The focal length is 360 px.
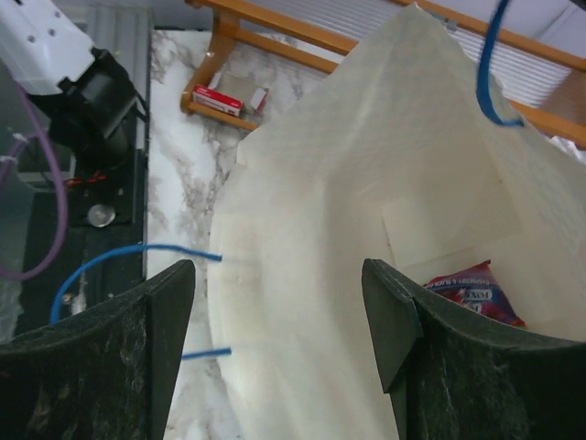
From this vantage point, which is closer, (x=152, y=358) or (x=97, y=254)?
(x=152, y=358)

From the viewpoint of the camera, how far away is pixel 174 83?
53.0 cm

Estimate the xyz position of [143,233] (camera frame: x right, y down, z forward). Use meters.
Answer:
(-0.181, 0.014, 0.428)

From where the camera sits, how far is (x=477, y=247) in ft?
1.357

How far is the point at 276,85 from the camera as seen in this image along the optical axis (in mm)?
558

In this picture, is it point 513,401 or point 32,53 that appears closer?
point 513,401

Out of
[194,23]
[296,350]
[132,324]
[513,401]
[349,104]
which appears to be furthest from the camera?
[194,23]

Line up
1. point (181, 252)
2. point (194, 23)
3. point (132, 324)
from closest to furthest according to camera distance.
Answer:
point (132, 324) → point (181, 252) → point (194, 23)

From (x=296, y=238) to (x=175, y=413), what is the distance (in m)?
0.213

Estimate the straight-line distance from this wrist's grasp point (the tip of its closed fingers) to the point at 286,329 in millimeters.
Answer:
224

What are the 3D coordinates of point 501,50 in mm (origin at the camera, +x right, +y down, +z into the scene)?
(271, -224, 468)

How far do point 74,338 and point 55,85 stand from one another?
1.072 ft

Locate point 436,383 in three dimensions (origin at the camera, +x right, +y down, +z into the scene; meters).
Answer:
(0.030, 0.035, 0.076)

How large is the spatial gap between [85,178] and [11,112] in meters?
0.146

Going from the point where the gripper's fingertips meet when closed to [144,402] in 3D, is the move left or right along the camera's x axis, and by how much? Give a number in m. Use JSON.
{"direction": "left", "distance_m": 0.034}

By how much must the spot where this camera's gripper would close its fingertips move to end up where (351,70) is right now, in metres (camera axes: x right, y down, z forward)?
(0.046, -0.123, 0.099)

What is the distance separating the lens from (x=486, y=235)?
408 mm

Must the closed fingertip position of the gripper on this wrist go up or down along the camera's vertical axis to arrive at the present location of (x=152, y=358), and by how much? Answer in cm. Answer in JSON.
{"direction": "down", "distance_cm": 2.1}

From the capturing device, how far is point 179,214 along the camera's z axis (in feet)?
1.468

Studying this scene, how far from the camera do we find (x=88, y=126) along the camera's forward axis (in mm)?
353

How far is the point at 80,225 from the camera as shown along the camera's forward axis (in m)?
0.417

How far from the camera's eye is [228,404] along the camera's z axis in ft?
1.208

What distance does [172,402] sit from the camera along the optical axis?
1.183 feet

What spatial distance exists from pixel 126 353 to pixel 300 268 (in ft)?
0.986

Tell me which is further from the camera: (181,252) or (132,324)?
(181,252)

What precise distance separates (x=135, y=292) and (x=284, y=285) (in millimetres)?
273

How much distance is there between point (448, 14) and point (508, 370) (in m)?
0.511
